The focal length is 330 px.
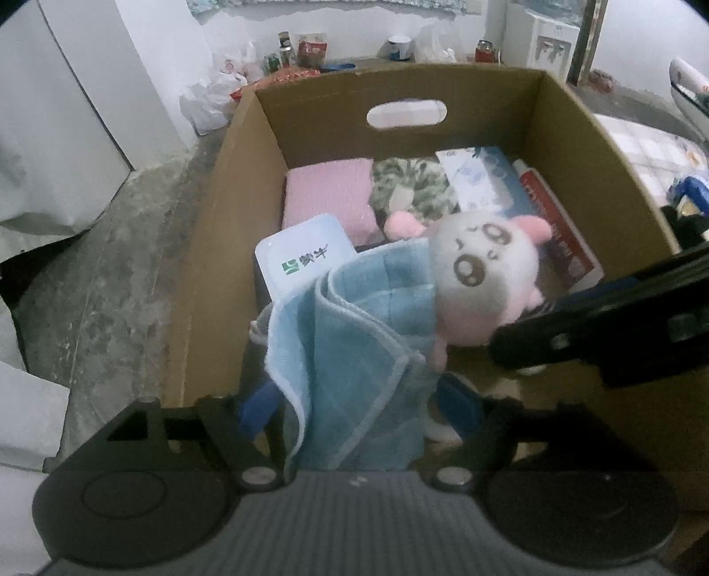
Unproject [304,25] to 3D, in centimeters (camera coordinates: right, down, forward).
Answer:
(-23.9, -121.8, 106.9)

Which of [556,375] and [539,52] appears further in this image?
[539,52]

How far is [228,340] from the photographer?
0.567 ft

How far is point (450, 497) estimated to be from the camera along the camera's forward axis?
5.4 centimetres

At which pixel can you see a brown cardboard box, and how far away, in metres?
(213,248), 0.168 metres

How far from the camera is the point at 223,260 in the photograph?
17.8 cm

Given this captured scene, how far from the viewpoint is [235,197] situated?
19.9cm

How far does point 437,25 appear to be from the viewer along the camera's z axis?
1.08 metres

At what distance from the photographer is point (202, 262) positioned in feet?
0.51

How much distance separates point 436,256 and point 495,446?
14.0 cm

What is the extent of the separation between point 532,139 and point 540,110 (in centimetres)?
3.5

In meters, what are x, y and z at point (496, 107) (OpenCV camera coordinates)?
(0.132, -0.186, 0.260)

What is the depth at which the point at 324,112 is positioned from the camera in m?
0.27

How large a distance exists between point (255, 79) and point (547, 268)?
4.311 feet

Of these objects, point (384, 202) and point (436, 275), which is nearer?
point (436, 275)

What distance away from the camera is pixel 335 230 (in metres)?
0.22

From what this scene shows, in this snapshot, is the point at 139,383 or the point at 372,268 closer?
the point at 372,268

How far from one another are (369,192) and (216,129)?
1141 mm

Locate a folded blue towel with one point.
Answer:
(355, 355)
